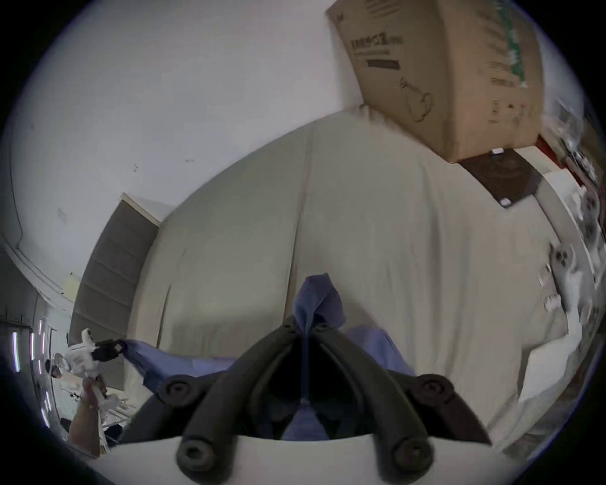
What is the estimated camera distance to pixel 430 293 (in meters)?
0.211

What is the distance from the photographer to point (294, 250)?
1.183 ft

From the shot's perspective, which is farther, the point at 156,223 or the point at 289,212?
the point at 156,223

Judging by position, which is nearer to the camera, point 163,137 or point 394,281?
point 394,281

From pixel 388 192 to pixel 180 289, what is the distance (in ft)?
2.108

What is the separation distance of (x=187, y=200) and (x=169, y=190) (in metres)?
0.168

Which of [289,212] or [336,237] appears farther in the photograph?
[289,212]

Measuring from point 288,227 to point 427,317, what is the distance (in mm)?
323

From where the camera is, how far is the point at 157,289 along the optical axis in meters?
0.564

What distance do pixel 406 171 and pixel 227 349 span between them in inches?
21.43

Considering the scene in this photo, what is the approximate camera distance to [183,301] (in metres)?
0.444

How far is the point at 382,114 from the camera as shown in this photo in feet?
1.742

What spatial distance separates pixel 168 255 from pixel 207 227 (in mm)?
291

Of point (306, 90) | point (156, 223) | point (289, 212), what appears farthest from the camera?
point (156, 223)

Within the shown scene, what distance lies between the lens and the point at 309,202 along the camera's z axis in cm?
41.5

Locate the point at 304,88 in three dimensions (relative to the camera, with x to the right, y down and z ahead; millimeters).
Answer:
(5, -681, 602)

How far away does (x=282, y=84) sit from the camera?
577mm

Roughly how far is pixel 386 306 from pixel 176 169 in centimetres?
113.8

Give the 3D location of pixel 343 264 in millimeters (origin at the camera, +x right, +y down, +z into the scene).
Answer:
(70, 37, 299)

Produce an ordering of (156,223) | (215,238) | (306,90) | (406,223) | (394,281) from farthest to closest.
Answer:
(156,223) > (306,90) > (215,238) > (406,223) > (394,281)

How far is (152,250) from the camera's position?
0.827 meters

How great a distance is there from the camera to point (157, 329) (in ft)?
1.442

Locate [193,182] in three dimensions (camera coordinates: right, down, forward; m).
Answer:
(-0.646, -0.356, 0.900)
